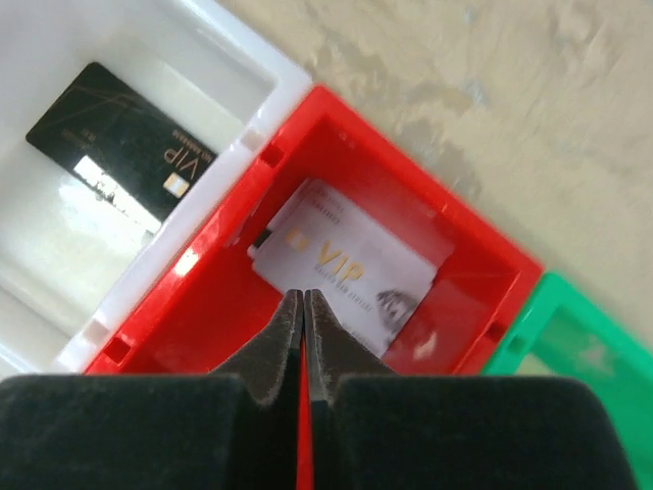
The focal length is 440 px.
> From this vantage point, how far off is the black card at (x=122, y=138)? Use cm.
22.6 cm.
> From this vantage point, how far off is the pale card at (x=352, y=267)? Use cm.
24.1 cm.
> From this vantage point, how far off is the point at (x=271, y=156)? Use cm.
16.5 cm.
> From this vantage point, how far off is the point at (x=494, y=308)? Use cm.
17.9 cm.
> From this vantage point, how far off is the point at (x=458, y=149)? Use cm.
26.6 cm.
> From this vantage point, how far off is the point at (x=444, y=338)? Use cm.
19.9 cm.
